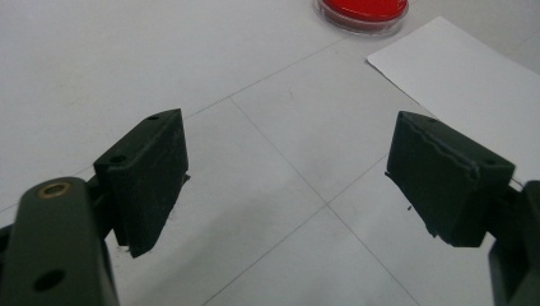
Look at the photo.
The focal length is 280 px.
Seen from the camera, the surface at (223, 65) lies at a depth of 19.2 centimeters.
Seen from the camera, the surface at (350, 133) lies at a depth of 16.9 centimeters.
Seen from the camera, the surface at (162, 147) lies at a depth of 8.4 centimeters.
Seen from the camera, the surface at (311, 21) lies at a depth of 22.8 centimeters.
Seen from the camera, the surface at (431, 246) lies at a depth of 13.5 centimeters.
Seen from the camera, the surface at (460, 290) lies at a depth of 12.6 centimeters.
